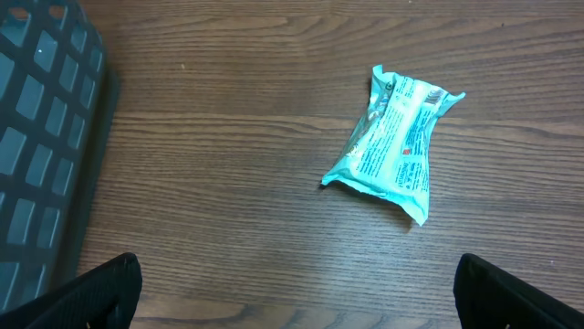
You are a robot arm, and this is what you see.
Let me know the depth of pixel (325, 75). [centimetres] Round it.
29 cm

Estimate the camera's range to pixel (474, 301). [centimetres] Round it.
8 cm

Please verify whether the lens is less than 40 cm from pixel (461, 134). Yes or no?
yes

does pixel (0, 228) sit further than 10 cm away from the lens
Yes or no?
yes

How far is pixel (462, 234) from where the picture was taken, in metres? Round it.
0.23 m

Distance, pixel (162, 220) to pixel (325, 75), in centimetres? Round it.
20 cm

